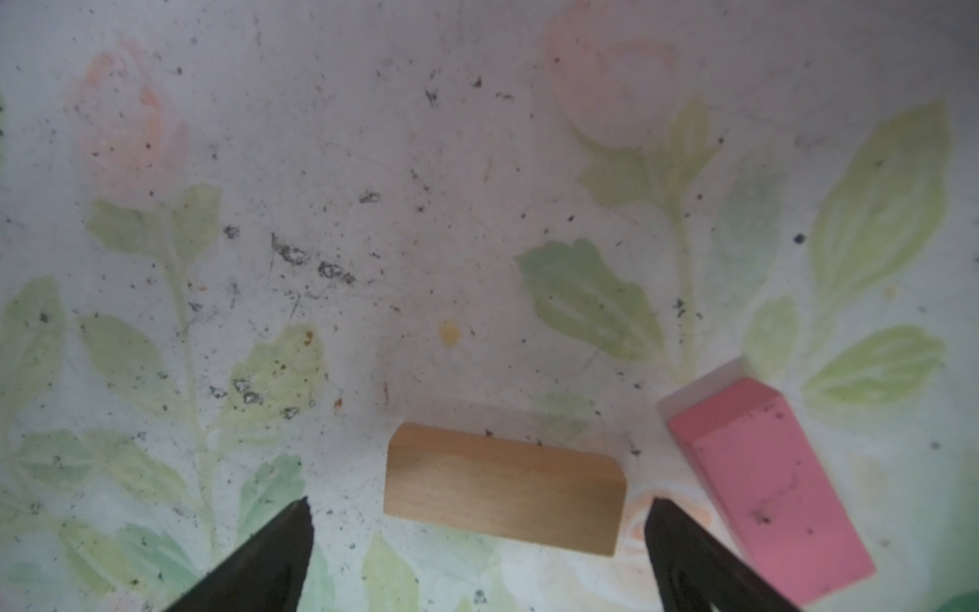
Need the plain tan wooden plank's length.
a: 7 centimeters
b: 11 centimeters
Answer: a
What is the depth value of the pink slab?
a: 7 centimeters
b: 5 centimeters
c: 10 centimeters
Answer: c
